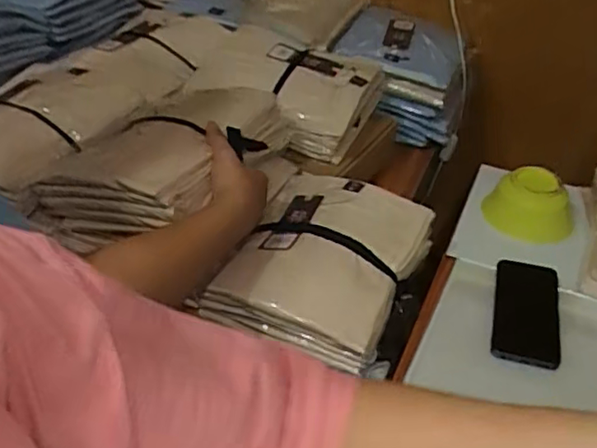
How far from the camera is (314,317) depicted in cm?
66.9

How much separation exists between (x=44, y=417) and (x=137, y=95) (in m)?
0.76

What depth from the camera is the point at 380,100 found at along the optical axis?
3.359ft

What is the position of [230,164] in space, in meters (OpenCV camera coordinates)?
(-0.078, -0.069, 0.702)

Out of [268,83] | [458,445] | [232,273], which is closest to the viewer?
[458,445]

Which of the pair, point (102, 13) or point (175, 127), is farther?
point (102, 13)

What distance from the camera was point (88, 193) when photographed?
70.0cm

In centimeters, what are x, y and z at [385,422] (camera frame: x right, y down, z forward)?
(4.9, 11.2, 33.8)

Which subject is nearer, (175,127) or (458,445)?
(458,445)

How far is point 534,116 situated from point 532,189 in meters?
0.31

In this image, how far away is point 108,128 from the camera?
0.85 meters

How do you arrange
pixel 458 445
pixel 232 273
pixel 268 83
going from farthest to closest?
1. pixel 268 83
2. pixel 232 273
3. pixel 458 445

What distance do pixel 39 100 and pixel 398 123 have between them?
1.841 ft

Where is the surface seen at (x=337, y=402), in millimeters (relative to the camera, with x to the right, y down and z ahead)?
(22, 103, 347)

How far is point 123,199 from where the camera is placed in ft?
2.22

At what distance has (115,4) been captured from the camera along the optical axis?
1.11 metres

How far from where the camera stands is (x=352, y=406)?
0.35 m

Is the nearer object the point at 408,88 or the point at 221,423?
the point at 221,423

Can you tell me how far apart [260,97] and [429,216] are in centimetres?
27.8

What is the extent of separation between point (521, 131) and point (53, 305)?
43.84 inches

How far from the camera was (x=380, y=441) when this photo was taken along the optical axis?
33.1 centimetres

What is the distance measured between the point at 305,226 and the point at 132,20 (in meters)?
0.59

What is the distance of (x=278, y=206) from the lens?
840mm
